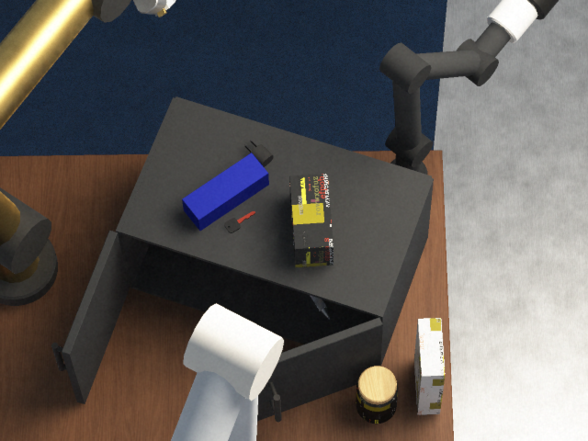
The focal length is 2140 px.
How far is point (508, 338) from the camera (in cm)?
459.1
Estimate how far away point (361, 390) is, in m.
3.455
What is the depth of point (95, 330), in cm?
348.0
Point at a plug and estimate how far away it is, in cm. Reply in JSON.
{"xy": [261, 153], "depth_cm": 347.2}
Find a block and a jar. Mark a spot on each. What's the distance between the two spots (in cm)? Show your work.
Block: pixel (225, 191), depth ≈ 342.1 cm
Jar: pixel (377, 395), depth ≈ 345.0 cm
Offset across the image ≈ 40.8 cm
Depth offset = 345.0 − 342.1 = 2.9 cm
Distance = √(offset across the image² + depth offset²) = √(40.8² + 2.9²) = 40.9 cm
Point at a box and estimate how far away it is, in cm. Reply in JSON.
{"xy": [429, 366], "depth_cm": 338.8}
